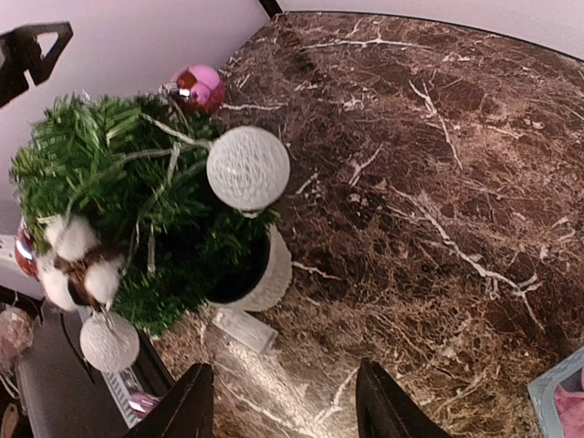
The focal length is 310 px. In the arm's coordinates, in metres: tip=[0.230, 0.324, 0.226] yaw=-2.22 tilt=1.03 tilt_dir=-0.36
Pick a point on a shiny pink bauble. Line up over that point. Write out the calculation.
Shiny pink bauble: pixel (202, 88)
Spot straight below the gripper: (382, 375)
Gap right in the image ≈ -0.072 m
Gap up in the image ≈ 0.196 m
Image right, in the arm's axes = (cos(yaw), sin(yaw)) = (cos(-2.22), sin(-2.22)) = (-0.605, -0.797)
Image up, in the arm's axes = (-sin(yaw), cos(yaw)) = (0.797, -0.605)
Move = gap right * image right + gap up * image up = -0.072 * (-0.605, -0.797) + 0.196 * (0.797, -0.605) = (0.200, -0.061) m
New position = tip + move = (0.230, 0.324) + (0.200, -0.061) = (0.430, 0.263) m
Distance to move = sqrt(0.200^2 + (-0.061)^2) = 0.209 m
Lined up before the move (within 0.02 m)? 0.209 >= 0.02, so no
